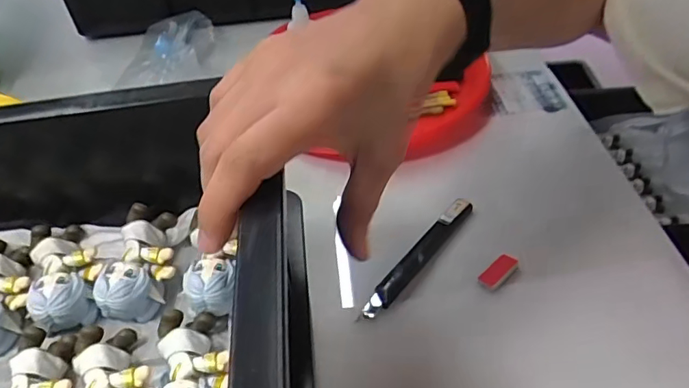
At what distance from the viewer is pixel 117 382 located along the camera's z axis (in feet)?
0.721

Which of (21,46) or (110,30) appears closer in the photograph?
(110,30)

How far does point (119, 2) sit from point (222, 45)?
141 mm

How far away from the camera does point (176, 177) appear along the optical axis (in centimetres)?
31.3

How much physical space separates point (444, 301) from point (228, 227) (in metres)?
0.209

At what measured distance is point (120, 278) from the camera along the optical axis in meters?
0.255

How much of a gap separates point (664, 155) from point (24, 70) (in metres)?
1.137

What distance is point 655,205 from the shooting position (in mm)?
741

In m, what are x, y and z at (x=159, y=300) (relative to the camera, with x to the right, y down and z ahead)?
(-0.095, 0.055, 0.265)

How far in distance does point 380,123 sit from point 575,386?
0.219m

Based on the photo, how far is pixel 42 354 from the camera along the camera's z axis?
0.769 feet

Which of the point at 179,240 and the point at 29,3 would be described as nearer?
the point at 179,240

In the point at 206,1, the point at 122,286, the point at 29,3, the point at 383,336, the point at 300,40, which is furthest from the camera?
the point at 29,3

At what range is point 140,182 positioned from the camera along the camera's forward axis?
0.307 m

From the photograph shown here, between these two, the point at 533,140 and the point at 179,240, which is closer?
the point at 179,240

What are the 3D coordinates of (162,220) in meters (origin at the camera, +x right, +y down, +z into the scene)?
(-0.103, 0.015, 0.293)

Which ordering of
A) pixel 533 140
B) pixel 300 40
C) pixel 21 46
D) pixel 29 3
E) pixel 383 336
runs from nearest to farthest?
pixel 300 40
pixel 383 336
pixel 533 140
pixel 29 3
pixel 21 46

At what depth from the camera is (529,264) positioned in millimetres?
382

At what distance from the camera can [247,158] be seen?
189 millimetres

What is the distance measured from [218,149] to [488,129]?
0.348m

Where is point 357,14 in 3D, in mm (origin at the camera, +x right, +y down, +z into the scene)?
(6, -81, 232)

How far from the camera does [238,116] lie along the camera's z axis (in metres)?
0.207

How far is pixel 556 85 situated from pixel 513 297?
0.281 meters
